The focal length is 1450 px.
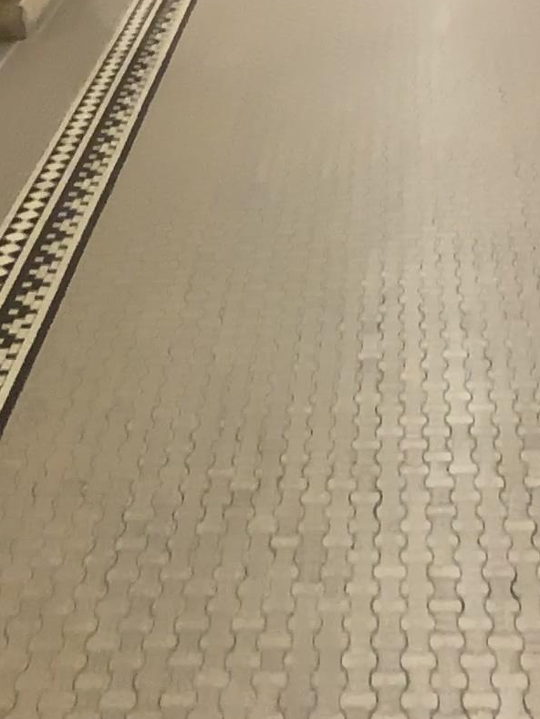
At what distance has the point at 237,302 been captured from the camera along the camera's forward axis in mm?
2947

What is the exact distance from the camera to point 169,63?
4400mm

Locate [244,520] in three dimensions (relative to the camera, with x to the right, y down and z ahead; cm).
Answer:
(-4, 25, 226)

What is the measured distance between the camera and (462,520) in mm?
2227

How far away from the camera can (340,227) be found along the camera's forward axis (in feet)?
10.7

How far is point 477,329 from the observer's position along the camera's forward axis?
278 cm

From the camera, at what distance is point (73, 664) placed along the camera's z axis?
199 centimetres

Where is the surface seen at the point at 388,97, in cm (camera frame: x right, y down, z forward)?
(33, -72, 402)

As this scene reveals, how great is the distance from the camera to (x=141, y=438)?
2.50 meters

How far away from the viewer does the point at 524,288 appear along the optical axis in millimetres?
2929

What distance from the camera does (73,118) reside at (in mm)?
4024
